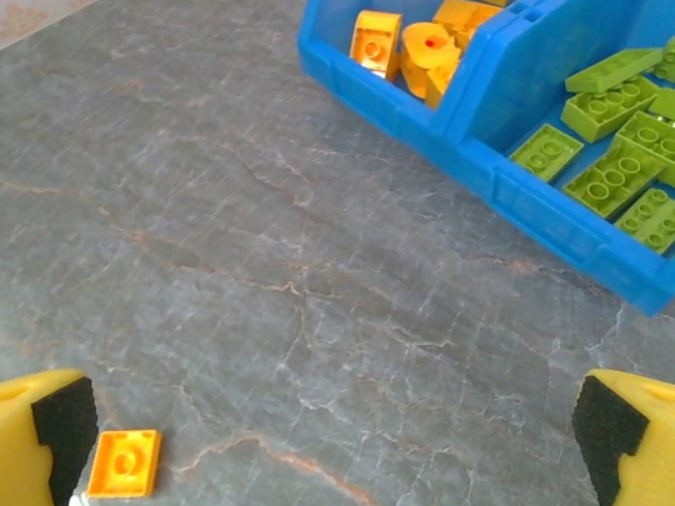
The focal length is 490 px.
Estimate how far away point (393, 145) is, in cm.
38.6
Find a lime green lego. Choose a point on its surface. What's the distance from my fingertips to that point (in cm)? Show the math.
Where the fingertips would meet: at (334, 393), depth: about 9.3 cm
Lime green lego: at (548, 151), depth: about 34.8 cm
Ahead = object depth - fingertip depth = 34.8 - 9.3 = 25.5 cm
Right of the fingertips: about 15.4 cm
Down from the fingertips: about -7.6 cm
Straight-line distance = sqrt(ahead^2 + right^2 + down^2) = sqrt(25.5^2 + 15.4^2 + (-7.6)^2) = 30.7 cm
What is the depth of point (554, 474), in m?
0.247
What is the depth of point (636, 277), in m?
0.253
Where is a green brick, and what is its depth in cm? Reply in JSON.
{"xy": [629, 63], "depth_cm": 36.1}
